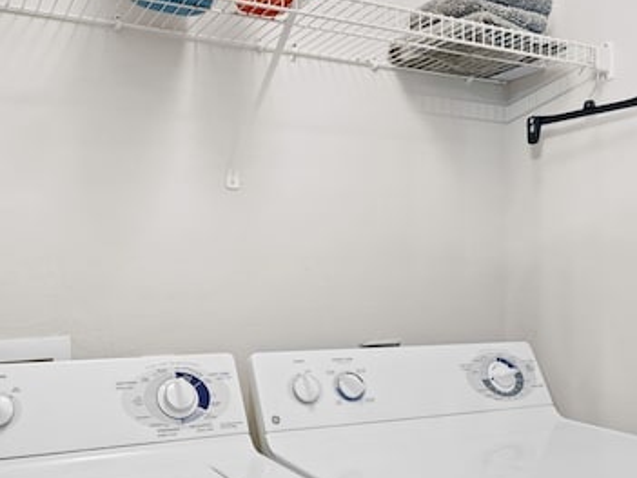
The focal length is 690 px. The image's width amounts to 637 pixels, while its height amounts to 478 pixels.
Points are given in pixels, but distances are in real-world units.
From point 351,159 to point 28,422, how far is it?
0.96 m

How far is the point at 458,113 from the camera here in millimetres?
1856

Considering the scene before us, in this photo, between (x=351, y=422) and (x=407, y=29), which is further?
(x=407, y=29)

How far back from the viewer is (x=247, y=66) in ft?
5.14

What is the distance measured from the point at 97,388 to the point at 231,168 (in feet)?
1.95

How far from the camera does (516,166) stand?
1891 millimetres

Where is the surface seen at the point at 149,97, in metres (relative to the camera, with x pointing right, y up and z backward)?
(-0.36, 0.30, -1.46)

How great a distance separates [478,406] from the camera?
1469 millimetres

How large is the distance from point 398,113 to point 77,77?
78 centimetres

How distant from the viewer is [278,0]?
1.36 meters

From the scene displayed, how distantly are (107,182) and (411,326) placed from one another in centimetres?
82

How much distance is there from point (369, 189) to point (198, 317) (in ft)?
1.75

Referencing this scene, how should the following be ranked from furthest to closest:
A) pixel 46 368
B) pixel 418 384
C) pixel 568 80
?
pixel 568 80 → pixel 418 384 → pixel 46 368

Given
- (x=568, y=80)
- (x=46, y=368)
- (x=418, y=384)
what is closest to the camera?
(x=46, y=368)

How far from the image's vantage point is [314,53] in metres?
1.64

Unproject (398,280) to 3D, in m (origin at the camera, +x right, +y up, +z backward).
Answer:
(0.20, -0.11, -1.73)

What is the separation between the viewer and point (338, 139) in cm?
167

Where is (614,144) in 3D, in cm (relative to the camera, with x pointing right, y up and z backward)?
(67, 21, -161)

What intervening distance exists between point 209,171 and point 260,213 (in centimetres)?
15

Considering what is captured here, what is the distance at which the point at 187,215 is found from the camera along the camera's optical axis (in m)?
1.48

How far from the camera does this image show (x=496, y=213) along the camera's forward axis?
1.90m

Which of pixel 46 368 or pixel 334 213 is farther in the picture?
pixel 334 213

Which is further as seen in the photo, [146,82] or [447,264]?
[447,264]
